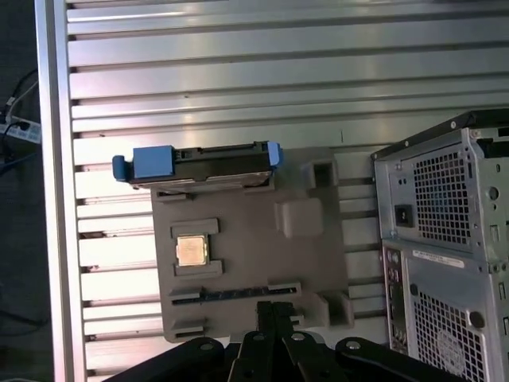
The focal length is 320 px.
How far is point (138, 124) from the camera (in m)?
0.377
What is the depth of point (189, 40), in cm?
38.0
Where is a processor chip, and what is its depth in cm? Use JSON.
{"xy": [192, 247], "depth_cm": 35.1}
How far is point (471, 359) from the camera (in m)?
0.229
